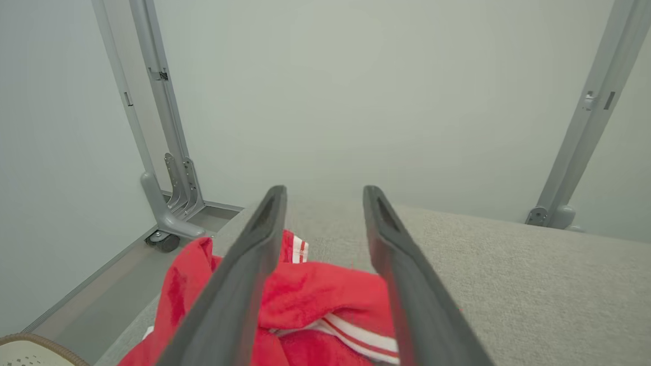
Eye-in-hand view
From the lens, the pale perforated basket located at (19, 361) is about 42 centimeters away.
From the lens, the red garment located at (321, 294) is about 20 centimeters away.
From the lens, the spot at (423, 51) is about 55 centimeters away.
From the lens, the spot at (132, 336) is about 24 centimeters away.
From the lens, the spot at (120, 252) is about 69 centimeters away.
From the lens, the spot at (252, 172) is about 81 centimeters away.
